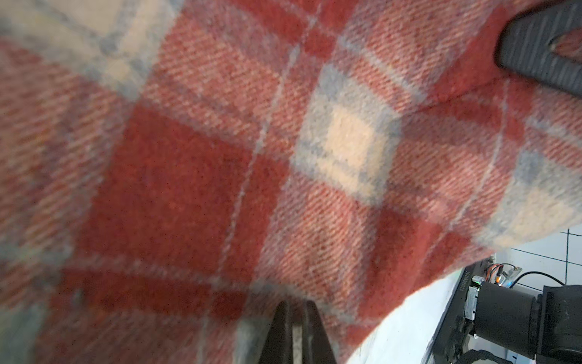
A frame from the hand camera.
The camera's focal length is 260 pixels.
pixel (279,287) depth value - 9 centimeters.
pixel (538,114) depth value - 10 centimeters.
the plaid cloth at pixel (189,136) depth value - 7 centimeters.
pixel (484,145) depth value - 10 centimeters.
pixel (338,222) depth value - 10 centimeters.
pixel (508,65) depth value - 9 centimeters.
